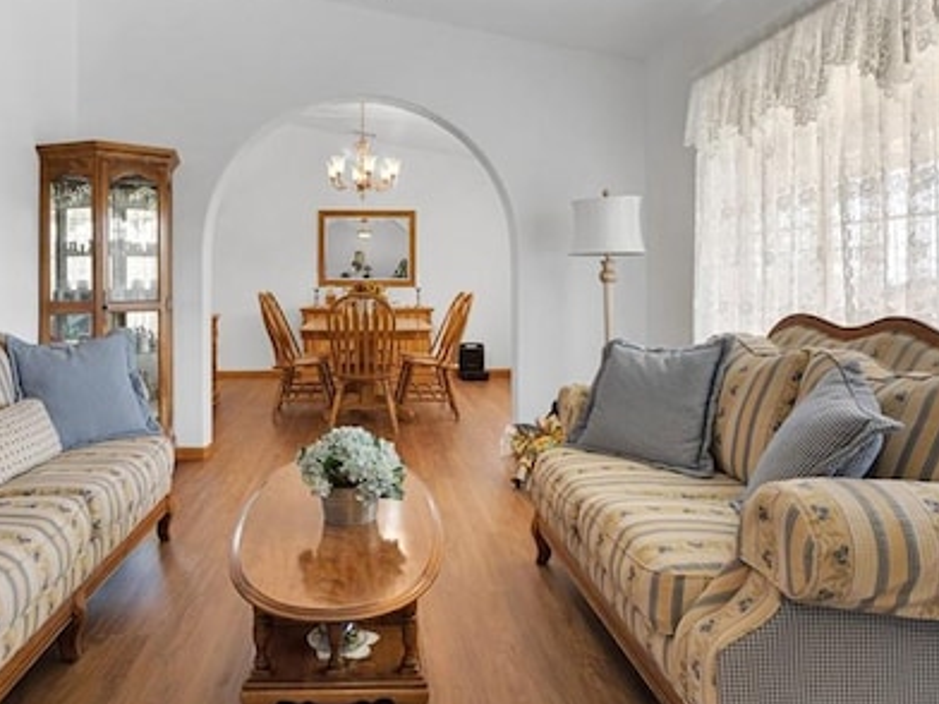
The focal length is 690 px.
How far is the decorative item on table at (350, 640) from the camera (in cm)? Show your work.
Edges: (306, 641), (380, 639)
Real size ≈ 19.8 cm
Apparent size = √((380 − 306)² + (641 − 639)²) = 74 px
Depth = focal length × real size ÷ apparent size = 690 × 19.8 ÷ 74 = 184.6 cm
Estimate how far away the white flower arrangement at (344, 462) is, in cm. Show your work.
Edges: (296, 460), (405, 465)
Real size ≈ 31.3 cm
Apparent size = √((405 − 296)² + (465 − 460)²) = 109 px
Depth = focal length × real size ÷ apparent size = 690 × 31.3 ÷ 109 = 198.1 cm
